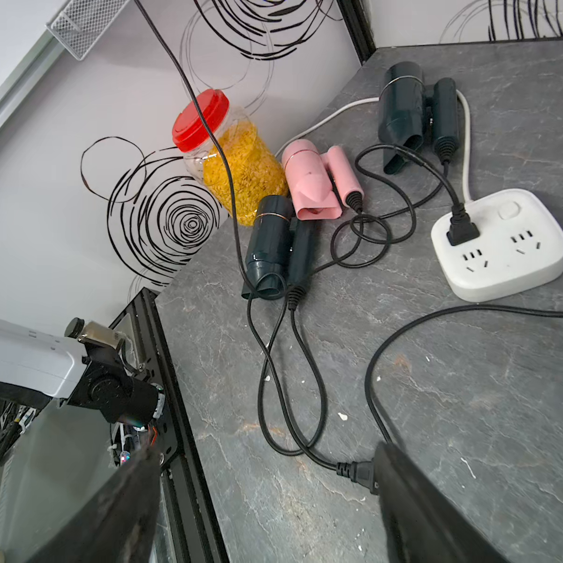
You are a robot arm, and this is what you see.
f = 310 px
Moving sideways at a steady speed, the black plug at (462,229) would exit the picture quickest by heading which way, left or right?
right
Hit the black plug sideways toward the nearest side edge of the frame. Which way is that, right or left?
right
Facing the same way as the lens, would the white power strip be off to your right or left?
right
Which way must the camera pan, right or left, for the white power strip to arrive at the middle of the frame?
right
